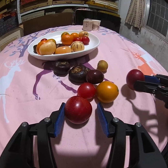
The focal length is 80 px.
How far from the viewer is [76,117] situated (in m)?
0.096

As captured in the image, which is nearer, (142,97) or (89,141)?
(89,141)

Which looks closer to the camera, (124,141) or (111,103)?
(124,141)

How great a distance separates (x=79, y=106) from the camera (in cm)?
9.9

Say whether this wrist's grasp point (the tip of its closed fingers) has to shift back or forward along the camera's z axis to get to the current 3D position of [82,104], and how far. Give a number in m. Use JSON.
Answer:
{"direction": "back", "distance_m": 0.029}

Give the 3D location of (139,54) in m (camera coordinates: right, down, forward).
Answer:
(0.269, -0.143, 0.300)

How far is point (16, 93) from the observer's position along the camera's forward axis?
0.129m

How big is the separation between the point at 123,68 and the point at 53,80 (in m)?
0.189

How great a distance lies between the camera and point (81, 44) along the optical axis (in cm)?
20.5

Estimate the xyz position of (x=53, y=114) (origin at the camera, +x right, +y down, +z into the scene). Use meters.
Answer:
(-0.038, 0.037, 0.088)

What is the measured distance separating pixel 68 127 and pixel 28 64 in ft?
0.689

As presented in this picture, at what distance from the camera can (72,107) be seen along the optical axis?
0.098m

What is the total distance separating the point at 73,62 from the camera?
20.2cm

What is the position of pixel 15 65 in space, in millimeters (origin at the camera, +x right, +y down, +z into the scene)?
(-228, -62, 185)

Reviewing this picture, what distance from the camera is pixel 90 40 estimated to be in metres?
0.282

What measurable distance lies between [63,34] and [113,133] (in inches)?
13.06

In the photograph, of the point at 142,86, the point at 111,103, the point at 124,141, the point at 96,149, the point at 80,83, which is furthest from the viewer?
the point at 80,83

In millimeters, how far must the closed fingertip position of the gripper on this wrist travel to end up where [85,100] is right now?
26

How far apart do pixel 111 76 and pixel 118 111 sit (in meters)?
0.088

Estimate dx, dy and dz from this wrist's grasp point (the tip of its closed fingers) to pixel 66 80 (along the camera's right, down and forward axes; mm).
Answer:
(-33, -44, 34)

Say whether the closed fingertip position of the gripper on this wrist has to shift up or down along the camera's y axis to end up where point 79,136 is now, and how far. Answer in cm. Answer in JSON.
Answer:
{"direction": "down", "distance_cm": 4.1}

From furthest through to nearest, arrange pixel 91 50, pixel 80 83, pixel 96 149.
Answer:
pixel 91 50 > pixel 80 83 > pixel 96 149

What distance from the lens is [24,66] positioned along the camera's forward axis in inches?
7.34

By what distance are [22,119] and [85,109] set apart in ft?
0.382

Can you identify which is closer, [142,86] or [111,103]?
[142,86]

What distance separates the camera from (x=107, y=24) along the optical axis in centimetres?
118.6

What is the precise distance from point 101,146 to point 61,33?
428 millimetres
